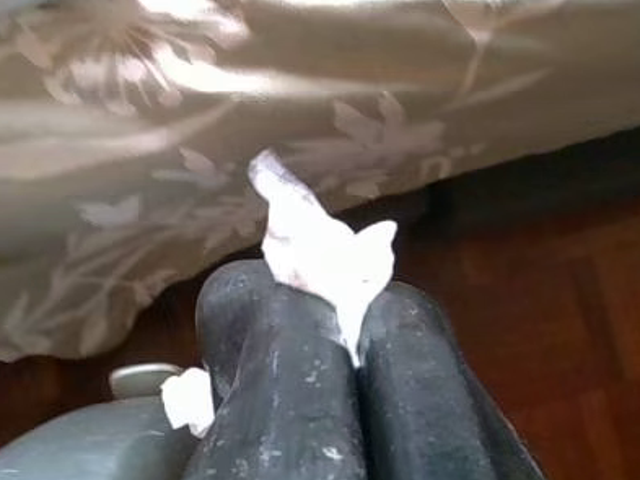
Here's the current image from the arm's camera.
depth of the surface at (248, 290): 3.4 inches
distance from camera to the surface at (25, 139): 9.6 inches
the surface at (359, 44) camera distance: 9.7 inches
depth separation the surface at (521, 48) to the surface at (624, 290): 16.0 inches
the surface at (217, 280) depth: 3.7 inches
depth at the surface at (139, 174): 10.2 inches
Euclidean distance the surface at (25, 139) to the surface at (359, 44): 5.1 inches
estimated 3D distance, the surface at (521, 48) to the surface at (624, 290): 19.2 inches
